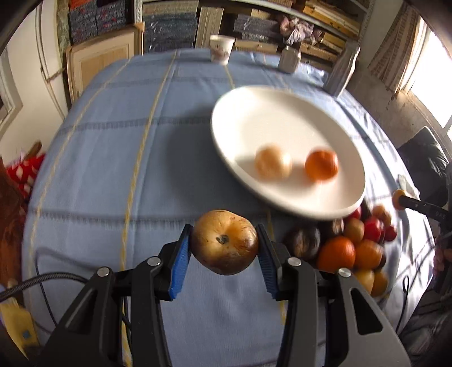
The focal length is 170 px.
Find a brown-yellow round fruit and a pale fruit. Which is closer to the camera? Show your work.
Brown-yellow round fruit: at (224, 245), depth ≈ 9.9 cm
Pale fruit: at (272, 165), depth ≈ 18.9 cm
Comparison: 9.9 < 18.9
Closer: brown-yellow round fruit
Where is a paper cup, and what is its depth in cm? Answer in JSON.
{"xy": [222, 50], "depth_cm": 38.6}
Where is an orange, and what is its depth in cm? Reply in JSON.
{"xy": [322, 165], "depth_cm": 19.0}
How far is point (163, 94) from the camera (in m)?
0.30
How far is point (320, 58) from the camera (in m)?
1.01
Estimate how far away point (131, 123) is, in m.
0.24
